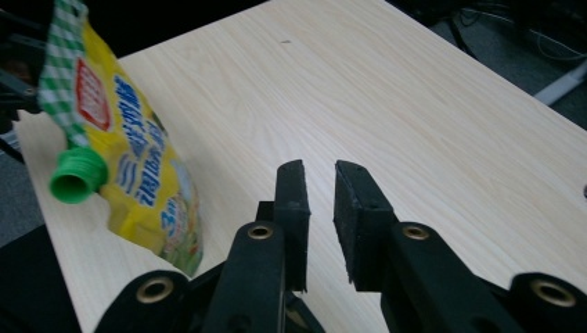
Please estimate how far the pouch @ [139, 172] lies from the point at [159, 35].
A: 1234 millimeters
B: 567 millimeters
A
Need depth of the pouch @ [139, 172] from the camera.
A: 130 millimeters
B: 193 millimeters
B
The point at [187, 85] from the point at [414, 196], distance?
A: 330 millimeters
B: 206 millimeters
A
At what distance from the camera does the point at [187, 85] appear?
A: 233 millimeters
B: 420 millimeters
C: 129 millimeters
B
